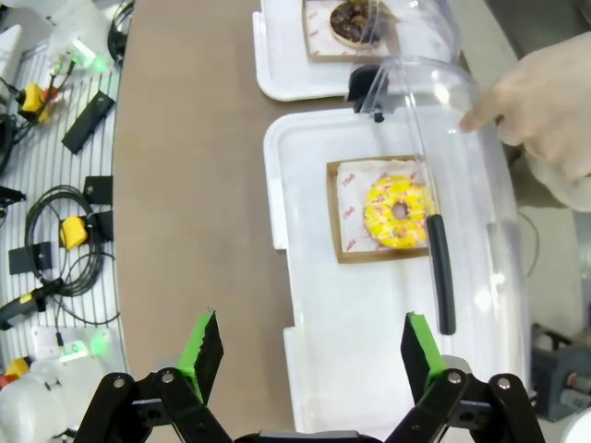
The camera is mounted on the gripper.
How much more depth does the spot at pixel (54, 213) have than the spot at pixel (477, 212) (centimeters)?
17.8 cm.
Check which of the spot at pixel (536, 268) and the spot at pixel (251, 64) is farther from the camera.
The spot at pixel (536, 268).
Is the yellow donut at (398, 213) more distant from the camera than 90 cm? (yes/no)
No.
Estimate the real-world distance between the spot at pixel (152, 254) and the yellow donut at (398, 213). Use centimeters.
34.4 cm.
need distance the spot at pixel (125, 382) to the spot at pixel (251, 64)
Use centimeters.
50.3 cm.
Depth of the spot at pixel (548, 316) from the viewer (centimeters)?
124.8 cm.
